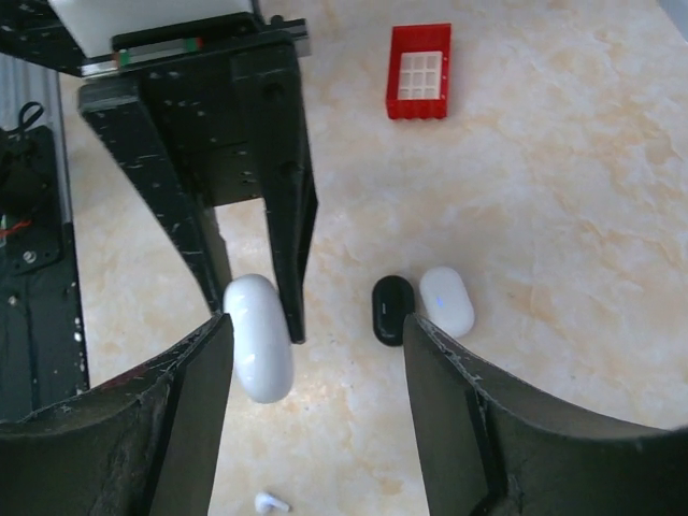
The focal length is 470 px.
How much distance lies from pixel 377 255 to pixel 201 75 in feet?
1.08

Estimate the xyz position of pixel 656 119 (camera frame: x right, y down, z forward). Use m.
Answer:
(0.307, -0.136, 0.462)

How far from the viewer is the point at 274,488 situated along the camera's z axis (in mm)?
422

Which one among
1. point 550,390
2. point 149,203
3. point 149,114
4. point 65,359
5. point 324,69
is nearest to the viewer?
point 149,114

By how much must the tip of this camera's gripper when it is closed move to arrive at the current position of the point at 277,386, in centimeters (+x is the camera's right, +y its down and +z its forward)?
(-1.8, 3.0, 3.6)

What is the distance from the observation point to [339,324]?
0.46 metres

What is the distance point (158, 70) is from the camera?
153 mm

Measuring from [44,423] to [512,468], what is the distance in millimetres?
66

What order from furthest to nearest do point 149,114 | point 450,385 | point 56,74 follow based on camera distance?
point 56,74, point 149,114, point 450,385

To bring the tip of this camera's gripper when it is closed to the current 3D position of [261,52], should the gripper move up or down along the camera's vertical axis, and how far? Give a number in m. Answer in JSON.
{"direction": "up", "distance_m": 0.089}

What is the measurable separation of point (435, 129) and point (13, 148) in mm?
527

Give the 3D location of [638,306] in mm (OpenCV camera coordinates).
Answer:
(260, 43, 414)

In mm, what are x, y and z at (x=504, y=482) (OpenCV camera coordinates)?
(23, 32, 67)

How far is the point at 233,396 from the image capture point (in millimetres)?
454

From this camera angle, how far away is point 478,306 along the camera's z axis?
0.44 meters

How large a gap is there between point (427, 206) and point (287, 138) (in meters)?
0.33

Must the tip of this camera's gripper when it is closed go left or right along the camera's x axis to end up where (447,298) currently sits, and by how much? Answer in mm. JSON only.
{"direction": "right", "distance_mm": 101}

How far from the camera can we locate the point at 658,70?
47.7 centimetres

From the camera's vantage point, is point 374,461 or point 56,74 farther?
point 56,74

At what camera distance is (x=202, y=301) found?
490 mm

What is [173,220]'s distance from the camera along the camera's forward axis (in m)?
0.18

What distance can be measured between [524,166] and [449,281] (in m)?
0.15

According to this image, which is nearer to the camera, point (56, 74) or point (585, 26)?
point (585, 26)

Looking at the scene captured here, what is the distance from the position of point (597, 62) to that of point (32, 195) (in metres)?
0.65

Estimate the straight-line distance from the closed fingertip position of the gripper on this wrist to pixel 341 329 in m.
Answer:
0.31

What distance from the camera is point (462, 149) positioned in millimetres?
489

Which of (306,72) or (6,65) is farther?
(6,65)
